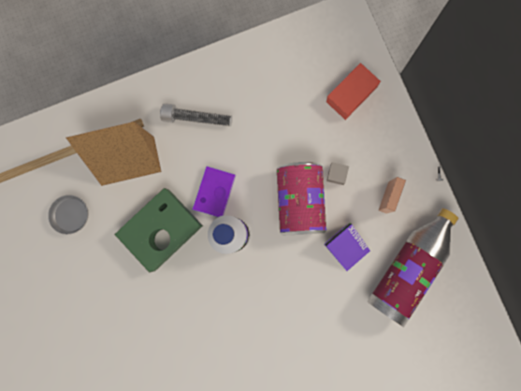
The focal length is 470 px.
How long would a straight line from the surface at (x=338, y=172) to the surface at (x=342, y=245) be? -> 11.7 centimeters
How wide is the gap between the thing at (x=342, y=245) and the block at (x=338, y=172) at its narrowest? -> 6.4 centimeters
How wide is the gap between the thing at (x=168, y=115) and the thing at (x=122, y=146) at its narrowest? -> 2.8 centimeters
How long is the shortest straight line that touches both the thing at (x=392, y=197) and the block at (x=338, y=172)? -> 6.8 centimeters
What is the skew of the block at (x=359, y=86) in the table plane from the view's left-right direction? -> 46 deg
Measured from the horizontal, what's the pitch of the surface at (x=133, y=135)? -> 59 deg
